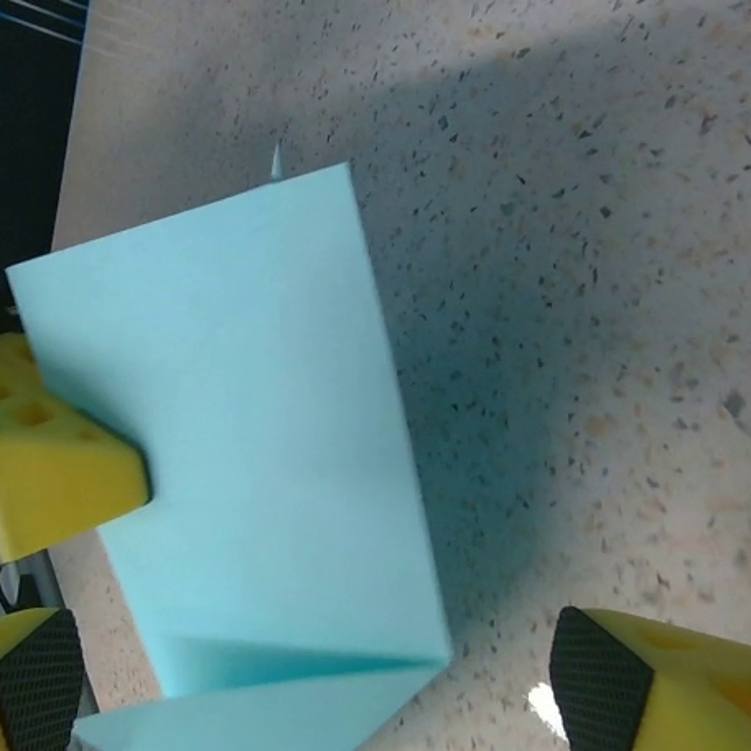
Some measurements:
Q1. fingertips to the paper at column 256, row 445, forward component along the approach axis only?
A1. 0.046 m ahead.

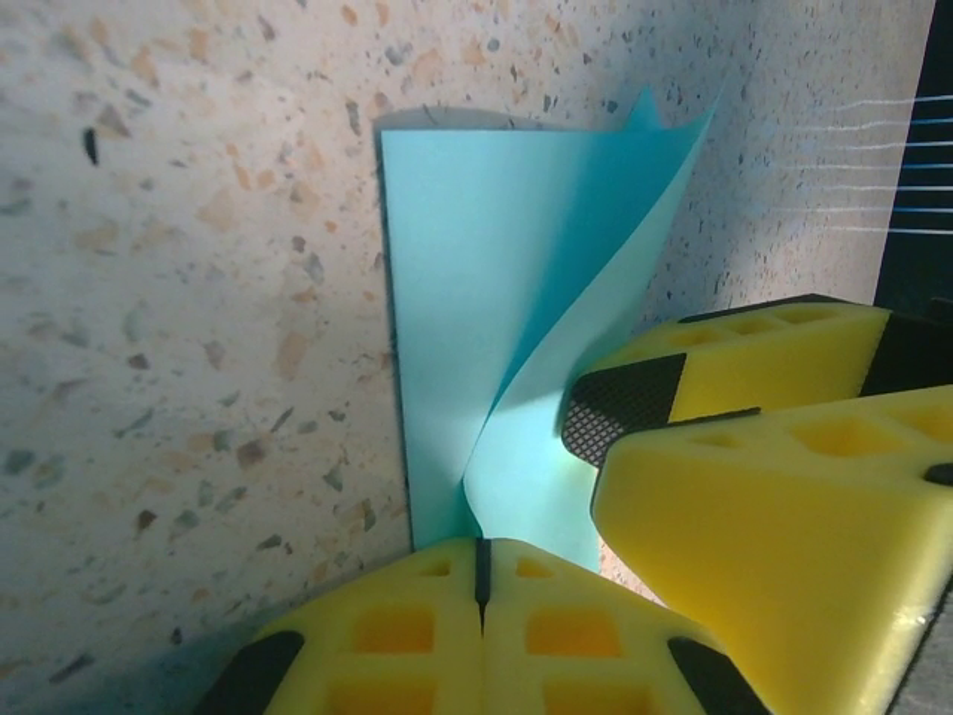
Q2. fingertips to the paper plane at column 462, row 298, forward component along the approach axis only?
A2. 0.010 m ahead.

